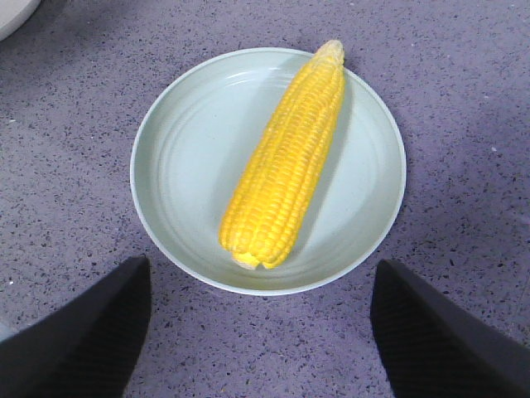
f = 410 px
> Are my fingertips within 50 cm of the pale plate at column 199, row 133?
yes
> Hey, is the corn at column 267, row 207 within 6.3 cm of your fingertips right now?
no
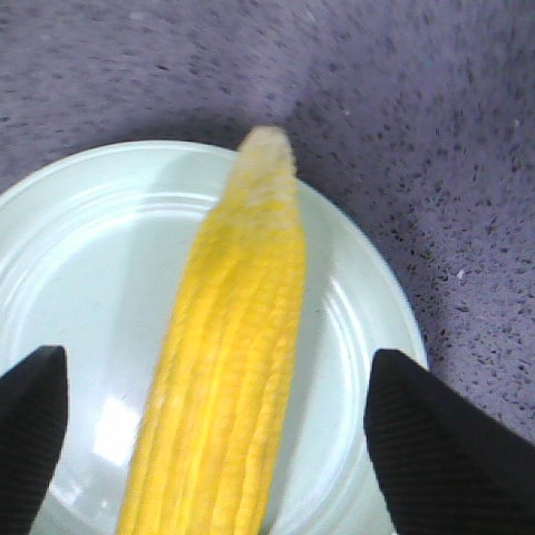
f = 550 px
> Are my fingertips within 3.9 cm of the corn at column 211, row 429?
no
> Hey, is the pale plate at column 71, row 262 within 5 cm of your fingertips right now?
no
